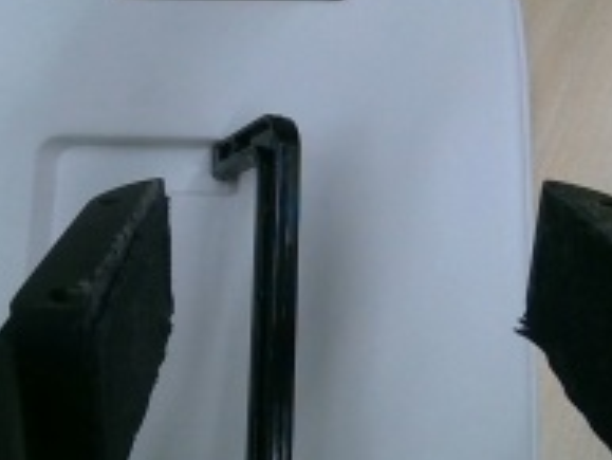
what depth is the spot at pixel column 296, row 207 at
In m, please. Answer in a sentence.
I'd say 0.152 m.
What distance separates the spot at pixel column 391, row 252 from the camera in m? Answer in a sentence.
I'd estimate 0.192 m.
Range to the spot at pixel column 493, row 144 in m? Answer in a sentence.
It's roughly 0.195 m from the lens.
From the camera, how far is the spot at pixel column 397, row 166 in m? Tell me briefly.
Somewhere near 0.194 m.
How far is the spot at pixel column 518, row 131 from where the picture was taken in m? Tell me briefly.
0.196 m, roughly.
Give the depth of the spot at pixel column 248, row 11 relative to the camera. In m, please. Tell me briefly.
Somewhere near 0.200 m.
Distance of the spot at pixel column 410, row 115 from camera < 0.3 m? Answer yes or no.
Yes.
